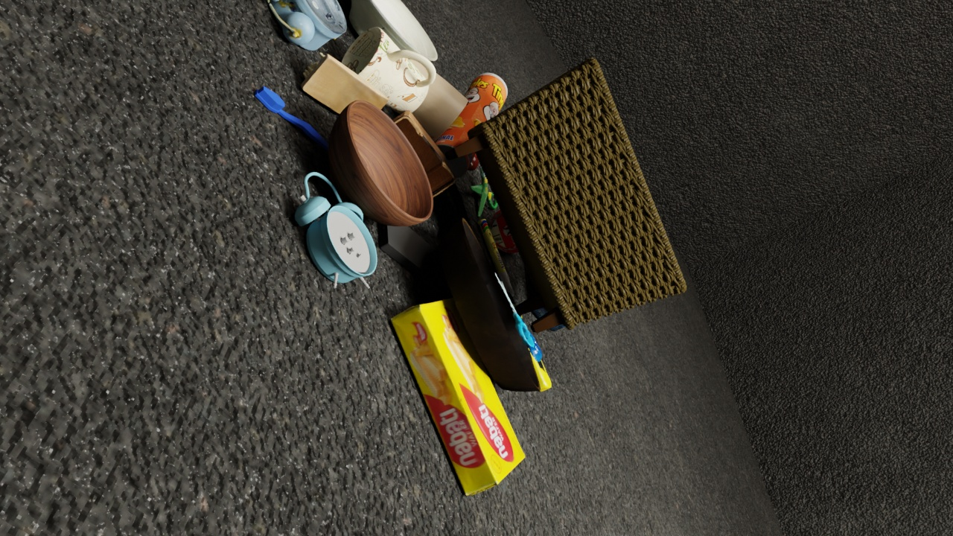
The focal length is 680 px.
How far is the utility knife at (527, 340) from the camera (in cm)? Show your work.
Opposite edges: (502, 281), (544, 391)
Real size across the view ~ 17.5 cm
Size in the image = sqrt((544 - 502)**2 + (391 - 281)**2) = 118 px
Distance from the camera = focal length * real size / size in the image = 680 * 17.5 / 118 = 100.8 cm
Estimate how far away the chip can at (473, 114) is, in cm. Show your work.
Opposite edges: (498, 75), (456, 175)
Real size across the view ~ 17.1 cm
Size in the image = sqrt((498 - 456)**2 + (175 - 75)**2) = 108 px
Distance from the camera = focal length * real size / size in the image = 680 * 17.1 / 108 = 107.7 cm
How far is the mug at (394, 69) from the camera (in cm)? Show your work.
Opposite edges: (350, 45), (427, 94)
Real size across the view ~ 11.8 cm
Size in the image = sqrt((427 - 350)**2 + (94 - 45)**2) = 91 px
Distance from the camera = focal length * real size / size in the image = 680 * 11.8 / 91 = 88.2 cm
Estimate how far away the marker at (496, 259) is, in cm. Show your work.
Opposite edges: (481, 219), (512, 299)
Real size across the view ~ 13.5 cm
Size in the image = sqrt((512 - 481)**2 + (299 - 219)**2) = 86 px
Distance from the camera = focal length * real size / size in the image = 680 * 13.5 / 86 = 106.7 cm
